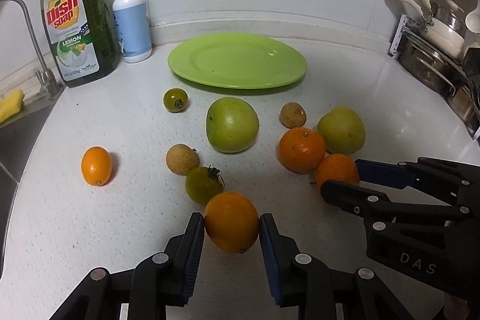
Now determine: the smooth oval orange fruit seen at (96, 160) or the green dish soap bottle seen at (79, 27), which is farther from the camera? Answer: green dish soap bottle
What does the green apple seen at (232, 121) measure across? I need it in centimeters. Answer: 5
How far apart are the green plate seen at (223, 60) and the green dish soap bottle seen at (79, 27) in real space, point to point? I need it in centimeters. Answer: 25
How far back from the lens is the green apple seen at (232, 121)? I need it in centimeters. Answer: 17
